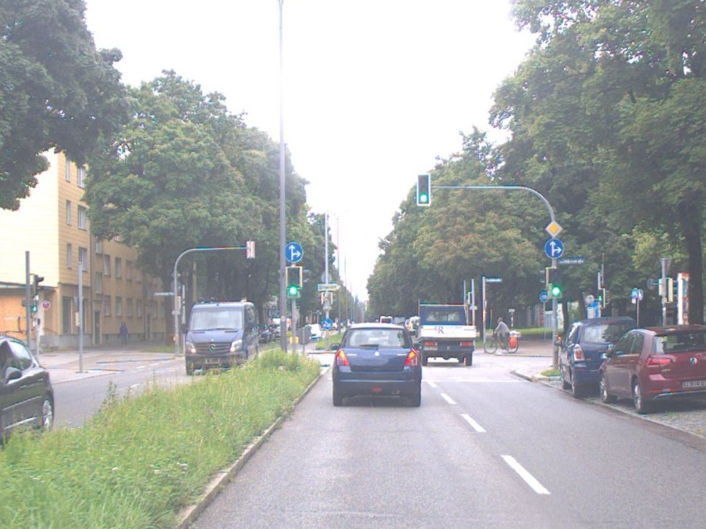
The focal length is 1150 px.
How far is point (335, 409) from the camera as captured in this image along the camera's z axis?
2038cm

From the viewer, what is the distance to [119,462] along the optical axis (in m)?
8.72

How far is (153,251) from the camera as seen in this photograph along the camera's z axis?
70761 mm

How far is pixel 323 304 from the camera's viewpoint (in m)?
64.2

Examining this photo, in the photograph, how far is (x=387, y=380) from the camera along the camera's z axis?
67.6ft

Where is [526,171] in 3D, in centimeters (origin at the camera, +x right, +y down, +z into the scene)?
(1118, -569, 7385)

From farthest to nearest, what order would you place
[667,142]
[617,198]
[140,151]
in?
[140,151] > [617,198] > [667,142]

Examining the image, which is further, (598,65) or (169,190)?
(169,190)

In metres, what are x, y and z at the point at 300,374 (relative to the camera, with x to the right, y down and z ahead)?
(-1.16, 2.31, 25.21)

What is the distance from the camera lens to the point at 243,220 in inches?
2855

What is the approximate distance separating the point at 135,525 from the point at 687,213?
21.5m

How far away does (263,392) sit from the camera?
59.8 feet

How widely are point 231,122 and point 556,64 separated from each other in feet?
182

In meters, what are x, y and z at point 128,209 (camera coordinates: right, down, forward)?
(-13.93, -3.22, 72.31)

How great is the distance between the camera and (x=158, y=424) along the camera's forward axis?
11.2m

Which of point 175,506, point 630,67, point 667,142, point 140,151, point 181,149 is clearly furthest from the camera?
point 181,149

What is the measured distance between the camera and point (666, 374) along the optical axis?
64.3ft

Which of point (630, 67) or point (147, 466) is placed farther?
point (630, 67)

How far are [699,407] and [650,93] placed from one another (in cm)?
769

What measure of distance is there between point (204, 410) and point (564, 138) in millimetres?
13628

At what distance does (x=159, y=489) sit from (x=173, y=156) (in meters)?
61.6

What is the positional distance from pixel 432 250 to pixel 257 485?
6720 centimetres

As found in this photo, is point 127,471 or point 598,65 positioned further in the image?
point 598,65
